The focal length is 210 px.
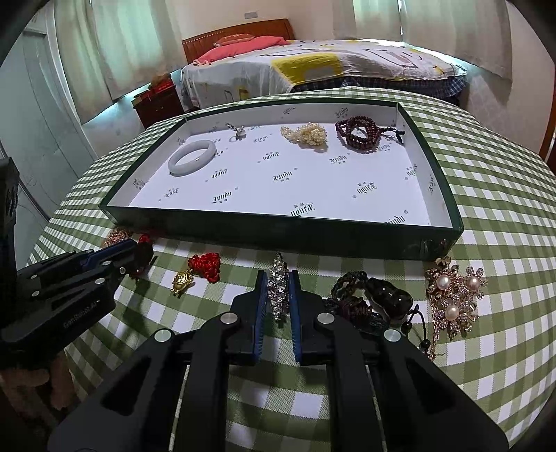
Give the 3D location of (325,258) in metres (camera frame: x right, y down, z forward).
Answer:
(0.031, 0.022, 0.138)

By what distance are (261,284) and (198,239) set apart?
0.286ft

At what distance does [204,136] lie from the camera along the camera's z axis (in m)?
0.310

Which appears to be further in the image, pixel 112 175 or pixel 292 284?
pixel 112 175

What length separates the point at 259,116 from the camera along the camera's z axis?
28.3 centimetres

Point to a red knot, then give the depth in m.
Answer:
(209, 266), 0.140 m

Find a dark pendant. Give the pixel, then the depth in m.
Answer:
(375, 295), 0.105 m

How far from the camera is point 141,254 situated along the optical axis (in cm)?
14.5

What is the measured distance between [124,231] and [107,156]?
444 mm

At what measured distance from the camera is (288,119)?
27.6cm

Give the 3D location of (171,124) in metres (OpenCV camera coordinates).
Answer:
(-0.248, -0.231, 0.415)

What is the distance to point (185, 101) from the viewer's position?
80.27 inches

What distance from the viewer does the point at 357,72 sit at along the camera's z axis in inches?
20.74

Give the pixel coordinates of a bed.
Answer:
[313,66]

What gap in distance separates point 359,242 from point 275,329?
7.1cm

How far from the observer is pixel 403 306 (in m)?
0.094

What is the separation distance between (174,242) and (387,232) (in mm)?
164

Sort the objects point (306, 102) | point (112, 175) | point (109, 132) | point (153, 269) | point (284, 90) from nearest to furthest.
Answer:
point (153, 269) → point (306, 102) → point (112, 175) → point (284, 90) → point (109, 132)

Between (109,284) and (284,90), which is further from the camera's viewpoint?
(284,90)

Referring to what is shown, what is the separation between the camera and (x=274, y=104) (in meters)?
0.265
